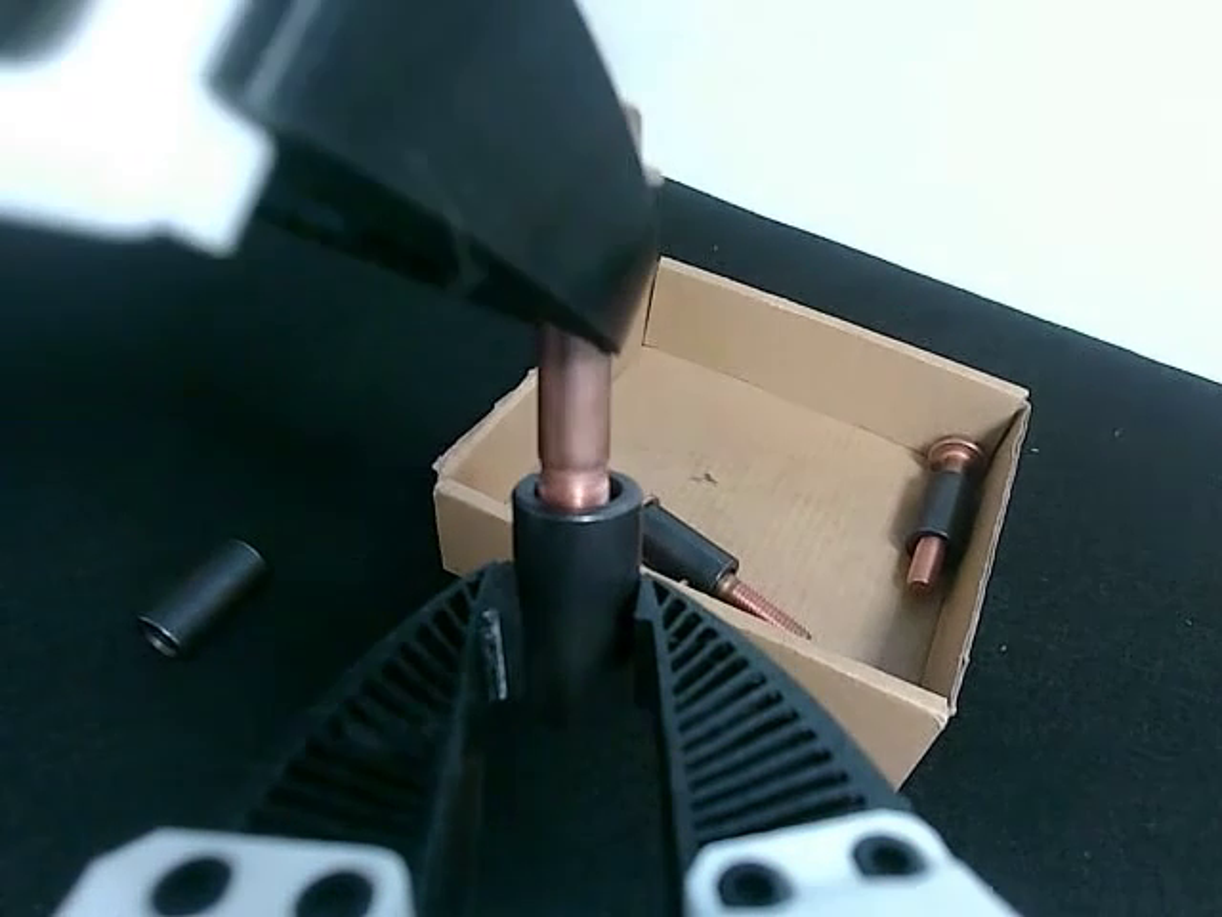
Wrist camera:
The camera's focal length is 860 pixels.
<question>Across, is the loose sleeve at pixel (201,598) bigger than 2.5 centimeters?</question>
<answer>no</answer>
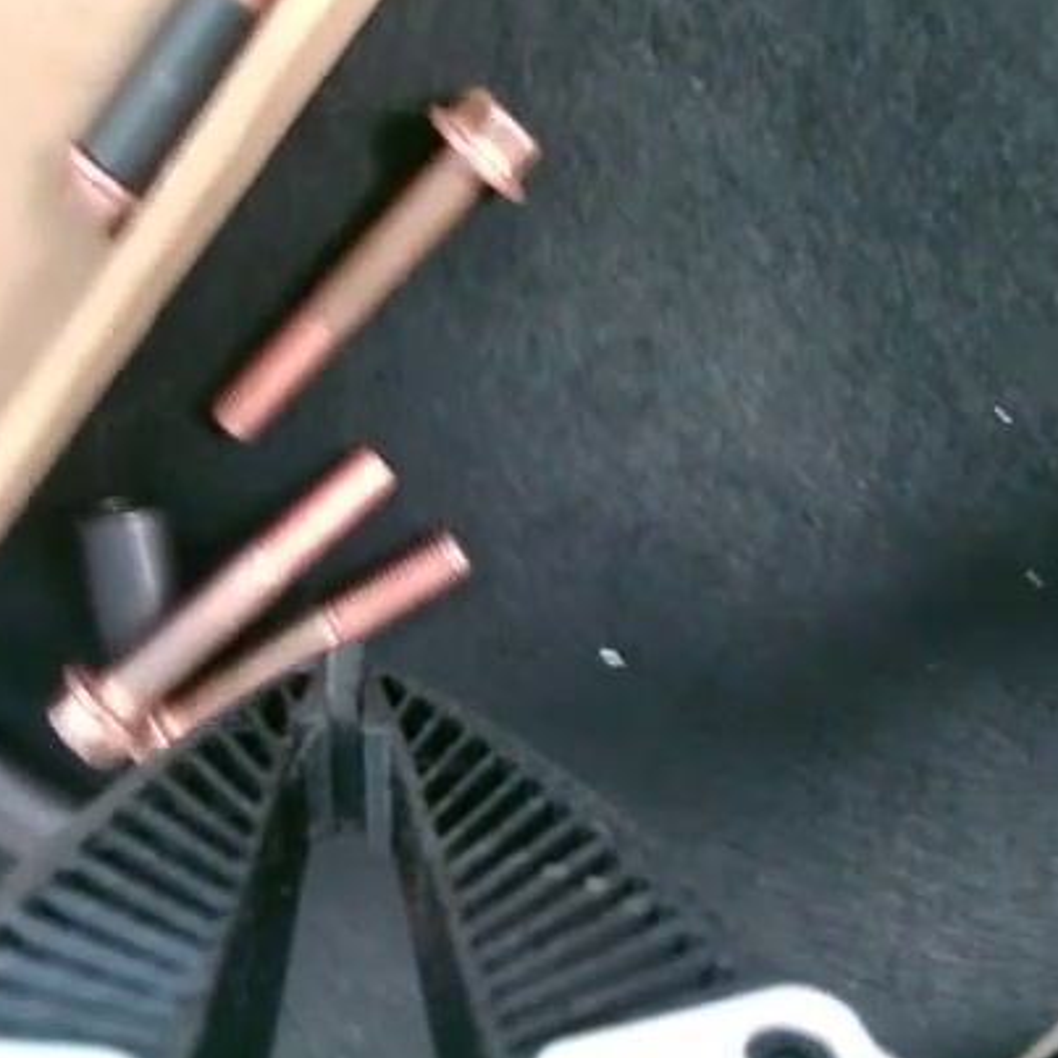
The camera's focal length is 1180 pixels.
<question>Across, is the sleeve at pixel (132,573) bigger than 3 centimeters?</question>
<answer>no</answer>
